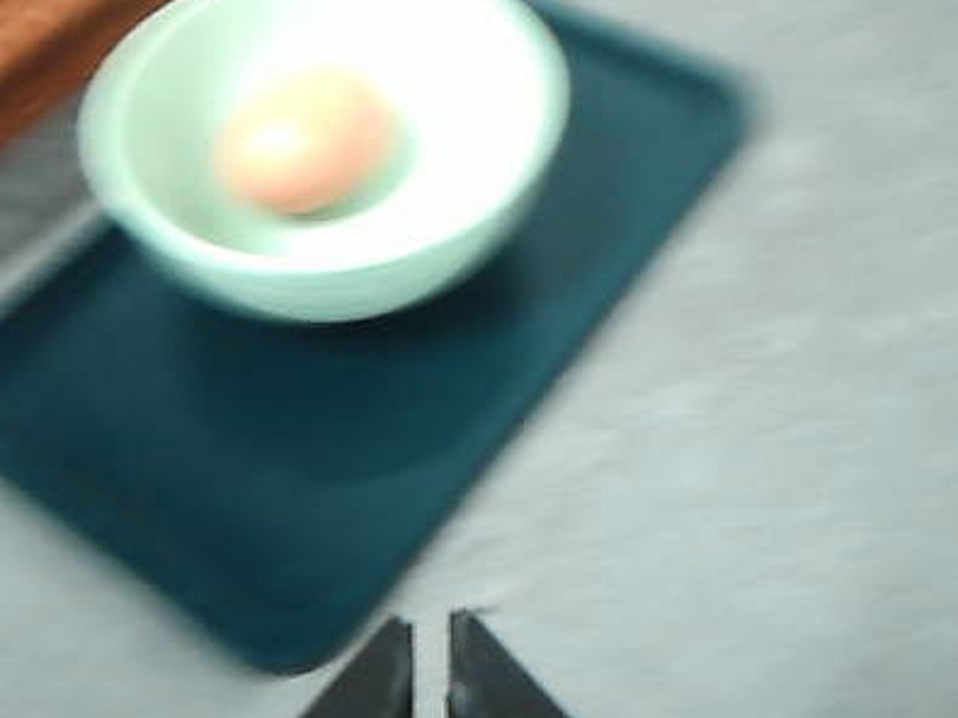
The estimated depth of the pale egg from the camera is 341 mm.
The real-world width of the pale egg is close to 53 mm.
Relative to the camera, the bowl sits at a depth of 351 mm.
